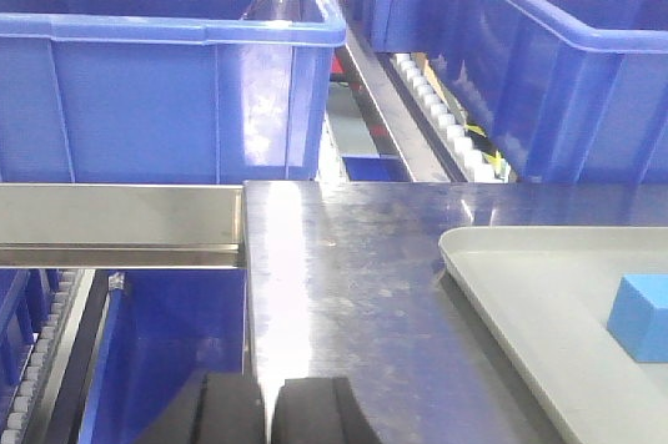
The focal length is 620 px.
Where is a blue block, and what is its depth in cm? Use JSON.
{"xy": [638, 317], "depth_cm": 32.8}
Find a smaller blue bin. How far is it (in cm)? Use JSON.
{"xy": [175, 324], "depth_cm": 115.7}
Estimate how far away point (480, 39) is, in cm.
71.0
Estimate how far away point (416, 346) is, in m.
0.349
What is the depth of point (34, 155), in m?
0.561
